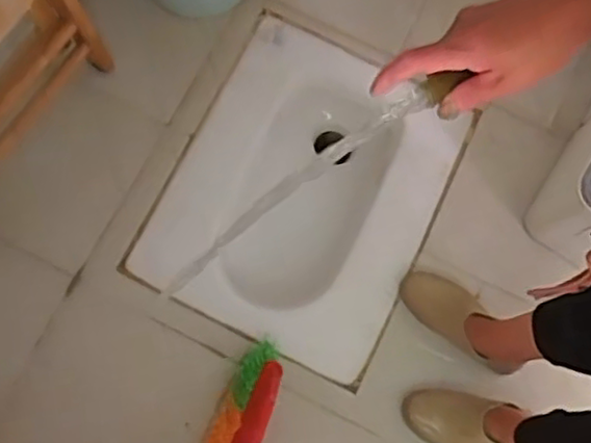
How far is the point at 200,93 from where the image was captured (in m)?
1.179

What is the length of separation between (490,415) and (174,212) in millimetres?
592

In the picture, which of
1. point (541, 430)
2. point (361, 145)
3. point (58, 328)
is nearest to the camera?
point (541, 430)

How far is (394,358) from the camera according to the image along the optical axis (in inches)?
43.54

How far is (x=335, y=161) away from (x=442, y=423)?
515 mm

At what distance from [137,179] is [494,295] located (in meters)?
0.609

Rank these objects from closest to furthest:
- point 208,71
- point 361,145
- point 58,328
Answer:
point 58,328
point 208,71
point 361,145

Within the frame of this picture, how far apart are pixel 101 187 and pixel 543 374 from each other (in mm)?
746

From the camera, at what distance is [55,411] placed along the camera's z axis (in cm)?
106.2

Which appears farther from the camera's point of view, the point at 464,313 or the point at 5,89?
the point at 464,313

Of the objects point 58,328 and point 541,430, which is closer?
point 541,430

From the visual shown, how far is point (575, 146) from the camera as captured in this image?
111.6 centimetres

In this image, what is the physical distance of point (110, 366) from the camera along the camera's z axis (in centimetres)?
108.3

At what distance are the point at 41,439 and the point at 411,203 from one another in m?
0.681

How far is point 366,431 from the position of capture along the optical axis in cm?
108.1

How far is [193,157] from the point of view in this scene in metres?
1.177

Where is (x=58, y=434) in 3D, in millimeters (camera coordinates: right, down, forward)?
(-354, 318, 1058)

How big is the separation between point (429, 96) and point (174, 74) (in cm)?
77.2

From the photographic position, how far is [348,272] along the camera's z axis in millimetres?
1132

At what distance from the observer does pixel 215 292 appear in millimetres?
1101

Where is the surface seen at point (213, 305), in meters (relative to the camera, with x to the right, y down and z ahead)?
(-0.128, 0.131, 1.099)

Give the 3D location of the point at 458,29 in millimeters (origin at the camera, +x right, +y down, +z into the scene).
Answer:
(107, -127, 450)

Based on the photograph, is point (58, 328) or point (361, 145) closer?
point (58, 328)
